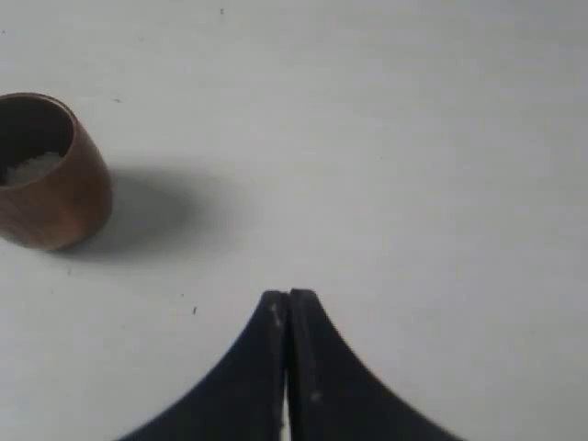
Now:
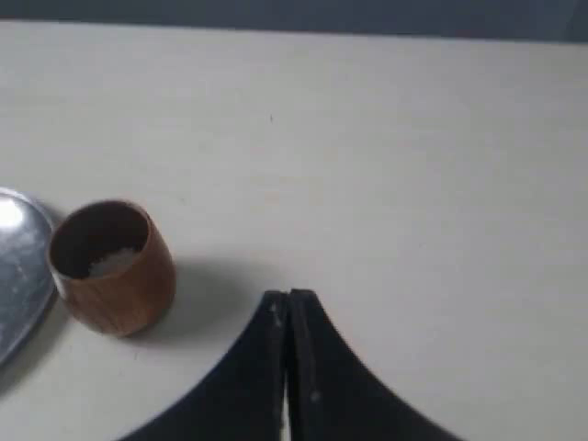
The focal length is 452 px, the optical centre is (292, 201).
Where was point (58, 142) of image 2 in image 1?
out of view
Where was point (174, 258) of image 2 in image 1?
[108, 166]
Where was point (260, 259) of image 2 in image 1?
[209, 170]
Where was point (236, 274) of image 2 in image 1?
[182, 185]
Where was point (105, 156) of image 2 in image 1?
[19, 43]
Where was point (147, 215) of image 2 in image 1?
[72, 114]
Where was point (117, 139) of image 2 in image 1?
[33, 22]
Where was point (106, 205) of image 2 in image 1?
[21, 100]
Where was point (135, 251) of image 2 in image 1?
[59, 156]
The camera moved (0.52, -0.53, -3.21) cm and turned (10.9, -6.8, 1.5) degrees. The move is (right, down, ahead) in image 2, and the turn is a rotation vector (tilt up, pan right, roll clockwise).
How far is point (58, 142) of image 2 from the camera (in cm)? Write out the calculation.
Same point in image 1: out of view, so can't triangulate
Depth ≈ 47.6 cm
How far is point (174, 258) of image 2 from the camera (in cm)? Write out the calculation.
Same point in image 1: (108, 166)
Lens distortion: small
Without the rotation = (108, 166) rotated by (-10.9, 6.8, -1.5) degrees = (168, 256)
Parallax in x = 168 − 174 = -6 px, too small to triangulate
Depth ≈ 38.2 cm
